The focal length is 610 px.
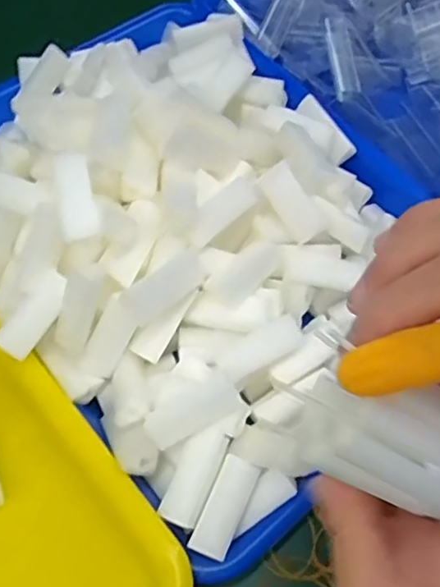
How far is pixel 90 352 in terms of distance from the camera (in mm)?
328

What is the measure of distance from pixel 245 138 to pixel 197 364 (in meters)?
0.138

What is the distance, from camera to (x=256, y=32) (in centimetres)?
45.2

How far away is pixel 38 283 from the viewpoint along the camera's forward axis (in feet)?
1.049

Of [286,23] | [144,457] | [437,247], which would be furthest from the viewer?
[286,23]

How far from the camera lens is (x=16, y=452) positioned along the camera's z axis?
327mm

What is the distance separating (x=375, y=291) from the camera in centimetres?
19.5

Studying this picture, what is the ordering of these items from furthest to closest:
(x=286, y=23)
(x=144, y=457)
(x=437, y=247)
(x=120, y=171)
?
(x=286, y=23) > (x=120, y=171) > (x=144, y=457) > (x=437, y=247)

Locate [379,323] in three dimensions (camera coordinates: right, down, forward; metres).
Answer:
(0.050, 0.009, 0.185)

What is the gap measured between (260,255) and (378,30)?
0.727 ft

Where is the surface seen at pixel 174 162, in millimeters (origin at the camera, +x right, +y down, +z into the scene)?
(-23, -72, 339)

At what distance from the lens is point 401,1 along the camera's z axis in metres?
0.438

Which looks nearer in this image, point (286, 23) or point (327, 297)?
point (327, 297)

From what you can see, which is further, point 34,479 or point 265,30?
point 265,30

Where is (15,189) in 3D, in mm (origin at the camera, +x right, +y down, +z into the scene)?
(-103, -54, 329)

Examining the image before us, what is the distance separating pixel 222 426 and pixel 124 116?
182 millimetres

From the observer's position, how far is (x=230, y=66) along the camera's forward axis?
1.324 feet

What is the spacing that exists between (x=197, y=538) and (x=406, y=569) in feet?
0.329

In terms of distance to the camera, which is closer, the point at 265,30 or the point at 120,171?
the point at 120,171

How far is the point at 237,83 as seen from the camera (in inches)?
15.99

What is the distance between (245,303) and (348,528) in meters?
0.146

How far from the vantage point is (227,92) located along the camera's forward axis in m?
0.406

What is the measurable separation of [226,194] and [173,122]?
49 millimetres
